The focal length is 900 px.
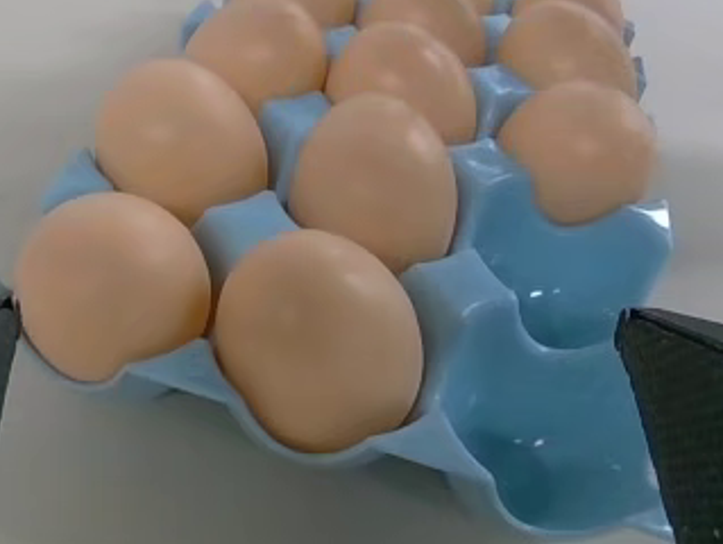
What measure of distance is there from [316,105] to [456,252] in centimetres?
5.0

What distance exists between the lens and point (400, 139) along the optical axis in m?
0.17

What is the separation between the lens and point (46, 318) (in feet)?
0.45

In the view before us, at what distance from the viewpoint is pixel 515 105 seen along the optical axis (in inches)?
8.11

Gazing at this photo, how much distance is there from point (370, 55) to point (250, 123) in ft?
0.11

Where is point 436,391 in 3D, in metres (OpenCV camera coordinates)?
(0.012, 0.019, 0.147)

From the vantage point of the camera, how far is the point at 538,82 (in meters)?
0.22

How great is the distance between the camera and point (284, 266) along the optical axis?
0.455ft

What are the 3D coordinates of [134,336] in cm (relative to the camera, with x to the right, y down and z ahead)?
(-3.5, 1.0, 13.4)

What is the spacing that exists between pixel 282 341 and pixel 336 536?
0.131 ft

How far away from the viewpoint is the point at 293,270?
5.43 inches

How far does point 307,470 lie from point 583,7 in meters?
0.14

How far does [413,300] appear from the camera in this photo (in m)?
0.15

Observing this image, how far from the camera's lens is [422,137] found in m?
0.17

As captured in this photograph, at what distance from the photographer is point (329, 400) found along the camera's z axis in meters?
0.13

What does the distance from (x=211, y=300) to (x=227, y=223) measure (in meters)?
0.02

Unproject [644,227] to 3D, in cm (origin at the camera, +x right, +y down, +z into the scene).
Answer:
(5.5, -0.9, 18.3)
